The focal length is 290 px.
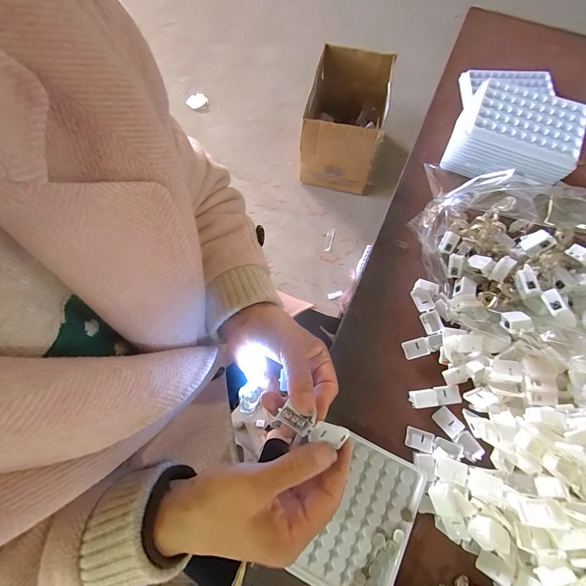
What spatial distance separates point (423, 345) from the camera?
339 mm

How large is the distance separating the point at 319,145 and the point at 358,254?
1.381 feet

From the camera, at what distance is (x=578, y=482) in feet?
0.827

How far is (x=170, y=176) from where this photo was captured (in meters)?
0.222

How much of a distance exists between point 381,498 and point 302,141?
3.557ft

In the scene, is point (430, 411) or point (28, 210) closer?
point (28, 210)

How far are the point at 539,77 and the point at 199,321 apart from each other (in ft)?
1.953

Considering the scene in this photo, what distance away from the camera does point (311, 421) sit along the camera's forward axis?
0.217 meters

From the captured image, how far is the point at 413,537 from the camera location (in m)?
0.298

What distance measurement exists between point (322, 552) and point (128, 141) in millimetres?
375

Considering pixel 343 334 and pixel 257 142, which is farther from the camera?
pixel 257 142

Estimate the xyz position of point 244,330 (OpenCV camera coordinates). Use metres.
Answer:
(-0.045, 0.034, 0.270)

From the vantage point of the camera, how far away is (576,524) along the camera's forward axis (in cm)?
23.8

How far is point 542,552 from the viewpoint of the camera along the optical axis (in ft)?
0.799

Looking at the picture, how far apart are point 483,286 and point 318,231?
0.886 m

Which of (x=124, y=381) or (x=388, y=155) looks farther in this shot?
(x=388, y=155)

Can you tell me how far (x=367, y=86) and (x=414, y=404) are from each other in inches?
51.07

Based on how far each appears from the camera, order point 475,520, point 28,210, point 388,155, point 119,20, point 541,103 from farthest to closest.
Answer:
point 388,155, point 541,103, point 475,520, point 119,20, point 28,210

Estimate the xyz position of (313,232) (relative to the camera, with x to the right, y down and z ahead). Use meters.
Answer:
(0.083, -0.246, 1.195)

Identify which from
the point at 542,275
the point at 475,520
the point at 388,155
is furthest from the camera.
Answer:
the point at 388,155

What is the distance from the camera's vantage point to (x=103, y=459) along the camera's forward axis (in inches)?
8.06

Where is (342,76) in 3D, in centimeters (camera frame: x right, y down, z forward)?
(20.6, -90.9, 123.3)

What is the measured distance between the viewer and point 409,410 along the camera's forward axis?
32.6 cm
